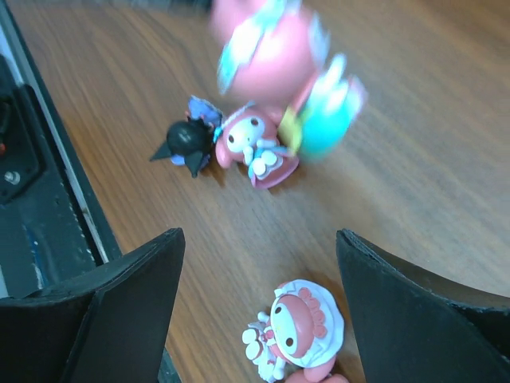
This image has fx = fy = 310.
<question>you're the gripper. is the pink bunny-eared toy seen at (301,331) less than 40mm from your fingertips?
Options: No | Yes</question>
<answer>No</answer>
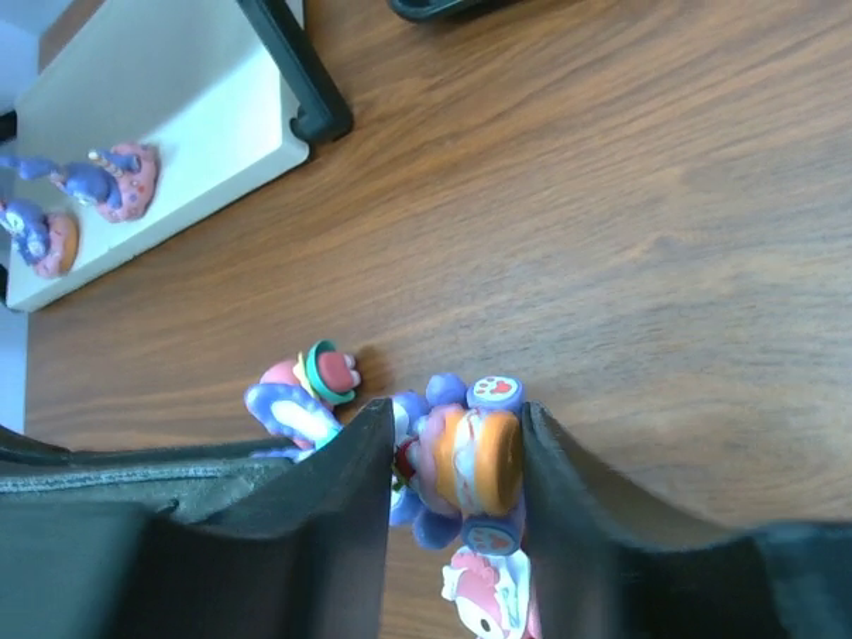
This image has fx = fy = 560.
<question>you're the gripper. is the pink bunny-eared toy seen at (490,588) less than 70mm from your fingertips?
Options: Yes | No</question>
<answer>No</answer>
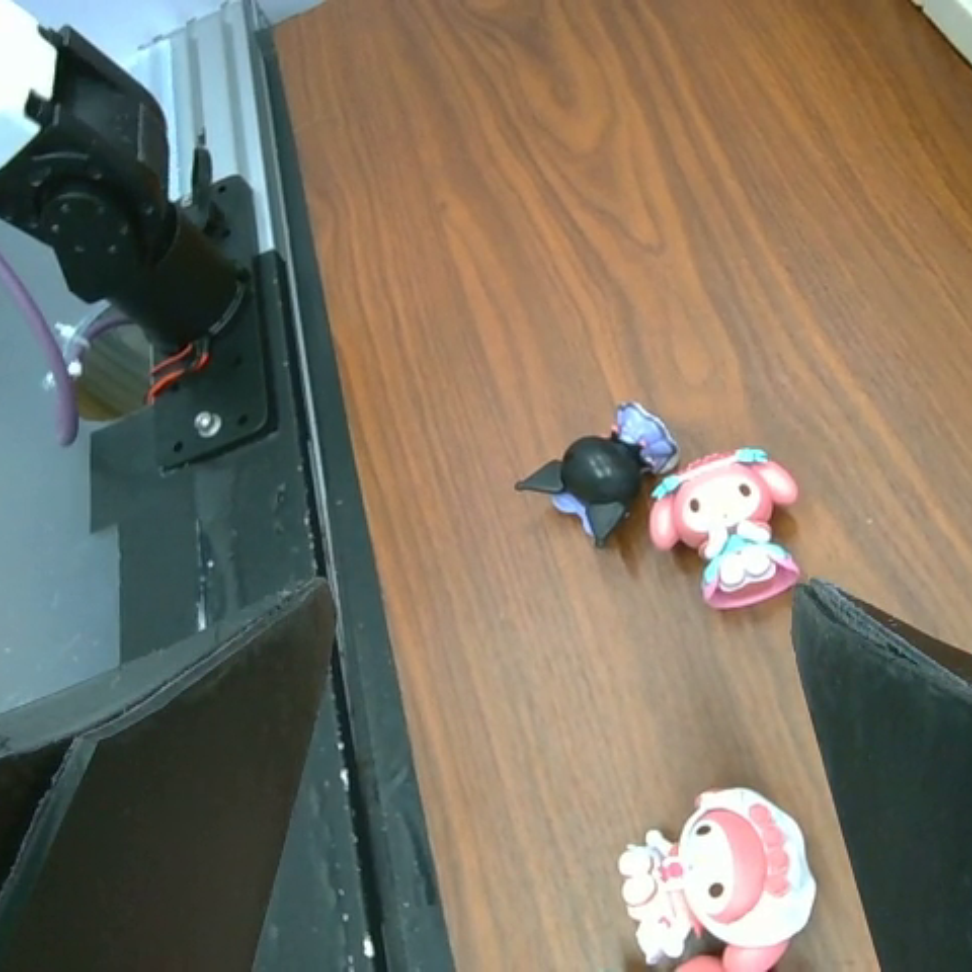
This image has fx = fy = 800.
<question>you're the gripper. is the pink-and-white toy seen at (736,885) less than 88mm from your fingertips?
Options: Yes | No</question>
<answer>No</answer>
